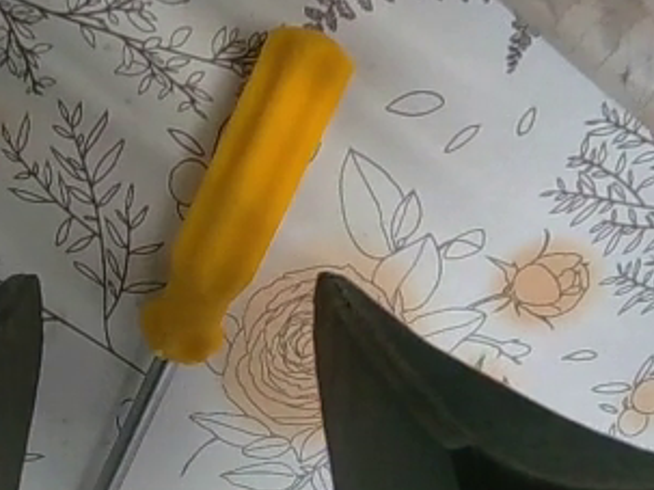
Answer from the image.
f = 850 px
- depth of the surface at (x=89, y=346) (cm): 17.3
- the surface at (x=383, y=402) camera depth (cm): 9.9
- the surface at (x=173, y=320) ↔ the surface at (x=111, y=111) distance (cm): 4.2
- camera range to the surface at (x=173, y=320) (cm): 16.4
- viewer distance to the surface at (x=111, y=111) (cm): 15.9
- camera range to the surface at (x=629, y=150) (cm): 20.0
